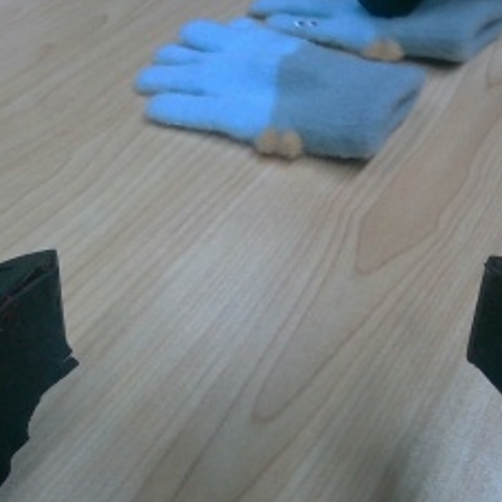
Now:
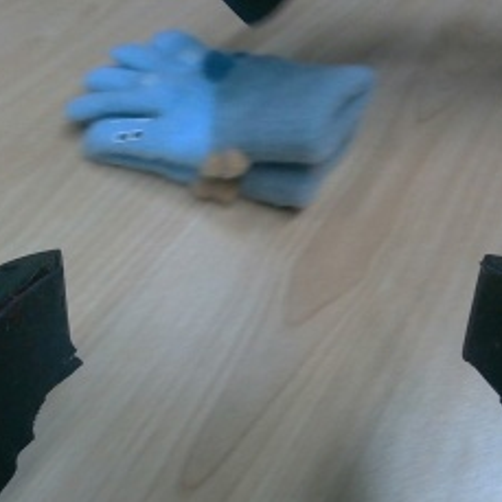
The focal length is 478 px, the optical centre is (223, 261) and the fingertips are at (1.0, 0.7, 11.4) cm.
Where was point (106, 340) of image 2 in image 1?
[174, 284]
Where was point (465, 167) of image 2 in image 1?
out of view
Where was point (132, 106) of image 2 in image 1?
[192, 85]
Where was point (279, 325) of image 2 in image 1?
[350, 272]
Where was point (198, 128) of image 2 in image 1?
[257, 106]
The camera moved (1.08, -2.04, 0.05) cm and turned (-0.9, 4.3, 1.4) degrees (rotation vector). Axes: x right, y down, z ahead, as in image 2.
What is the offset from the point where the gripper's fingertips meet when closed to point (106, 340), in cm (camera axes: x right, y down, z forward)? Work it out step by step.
Match in image 1: (174, 284)
Lens distortion: small
With the camera's turn undone = (174, 284) rotated by (0.9, -4.3, -1.4) degrees = (138, 278)
Parallax in y = 278 - 340 = -62 px
Pixels from centre = 278 - 261 = 17 px
Depth = (focal length * move down - pixels from centre * move ahead) / parallax = (478 * (-2.04) - 17 * 0.05) / (-62) = (-975.12 - 0.85) / (-62) = -975.97 / (-62) = 15.7 cm
Right of the camera = (x - centre x) * depth / focal length = (106 - 223) * 15.7 / 478 = -3.8 cm
Down from the camera = (y - centre y) * depth / focal length = (340 - 261) * 15.7 / 478 = 2.6 cm
From the fingertips = (right, down, depth) - fingertips = (-3.8, 2.6, 15.7) - (1.0, 0.7, 11.4) = (-4.8, 1.9, 4.3) cm
Is that point where the fingertips would close? no
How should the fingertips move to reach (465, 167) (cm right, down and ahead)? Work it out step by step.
Match in image 1: out of view, so can't triangulate
Depth ≈ 20.0 cm
Right of the camera = (x - centre x) * depth / focal length = (465 - 223) * 20.0 / 478 = 10.1 cm
Down from the camera = (y - centre y) * depth / focal length = (167 - 261) * 20.0 / 478 = -3.9 cm
From the fingertips = (right, down, depth) - fingertips = (10.1, -3.9, 20.0) - (1.0, 0.7, 11.4) = (9.1, -4.6, 8.6) cm
Is that point where the fingertips would close? no
